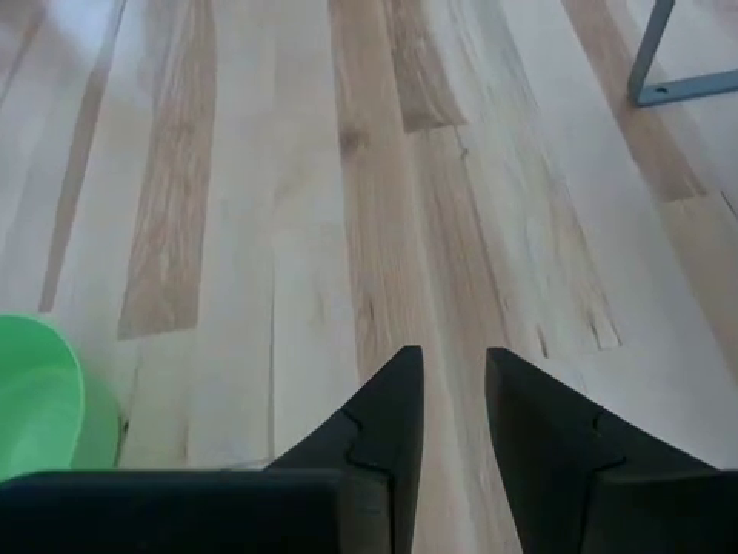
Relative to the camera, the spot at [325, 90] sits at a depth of 36 cm.
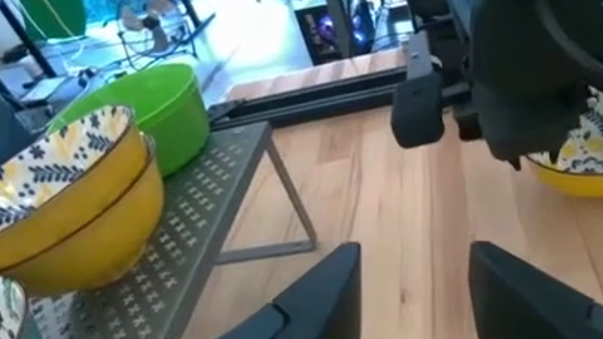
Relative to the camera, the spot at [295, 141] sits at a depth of 64 cm.
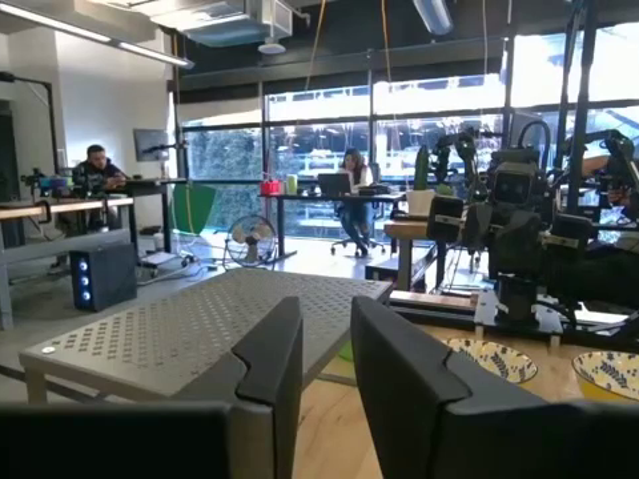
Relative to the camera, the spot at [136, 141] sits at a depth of 443 cm.
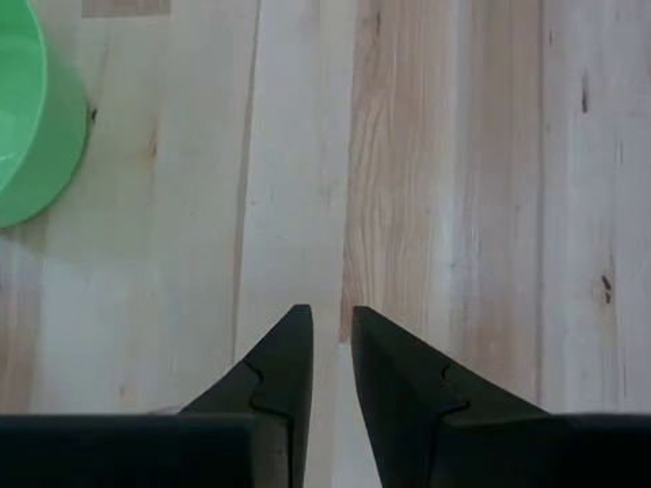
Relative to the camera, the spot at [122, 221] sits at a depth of 19 cm.
